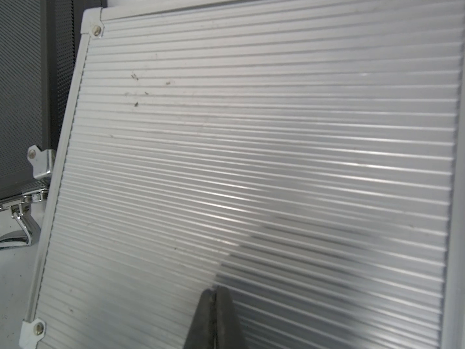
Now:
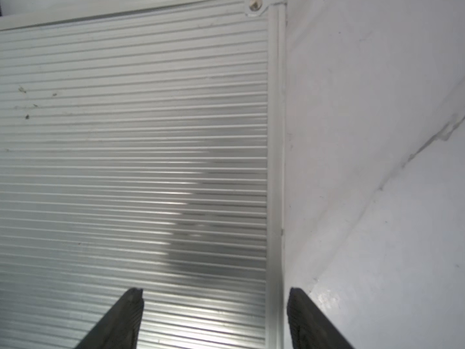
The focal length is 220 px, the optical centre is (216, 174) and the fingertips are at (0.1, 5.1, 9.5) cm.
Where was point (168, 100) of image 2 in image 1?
[305, 97]
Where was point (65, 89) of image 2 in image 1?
[180, 78]
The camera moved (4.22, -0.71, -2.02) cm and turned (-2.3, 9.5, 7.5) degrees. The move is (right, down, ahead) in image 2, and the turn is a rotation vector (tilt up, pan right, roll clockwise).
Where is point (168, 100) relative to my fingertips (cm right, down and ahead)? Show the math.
In image 1: (305, 97)
Lens distortion: small
Without the rotation = (305, 97) rotated by (2.3, -9.5, -7.5) degrees = (255, 83)
Parallax in x = 255 - 168 = 87 px
Pixels from centre = 255 - 216 = 39 px
Depth = (focal length * move right - pixels from centre * move ahead) / parallax = (220 * 4.22 - 39 * (-2.02)) / 87 = (928.4 - (-78.78)) / 87 = 1007.18 / 87 = 11.6 cm
Right of the camera ~ -2.5 cm
Down from the camera ~ -3.6 cm
Offset = (right, down, depth) - fingertips = (-2.5, -3.6, 11.6) - (0.1, 5.1, 9.5) = (-2.6, -8.7, 2.1) cm
Would closing now pinch that exact spot? no
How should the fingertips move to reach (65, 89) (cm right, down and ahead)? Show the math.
In image 1: (180, 78)
Lens distortion: small
Without the rotation = (180, 78) rotated by (2.3, -9.5, -7.5) degrees = (126, 71)
Parallax in x = 126 - 65 = 61 px
Pixels from centre = 126 - 216 = -90 px
Depth = (focal length * move right - pixels from centre * move ahead) / parallax = (220 * 4.22 - (-90) * (-2.02)) / 61 = (928.4 - 181.8) / 61 = 746.6 / 61 = 12.2 cm
Right of the camera ~ -8.4 cm
Down from the camera ~ -4.4 cm
Offset = (right, down, depth) - fingertips = (-8.4, -4.4, 12.2) - (0.1, 5.1, 9.5) = (-8.5, -9.5, 2.7) cm
Would closing now pinch that exact spot? no
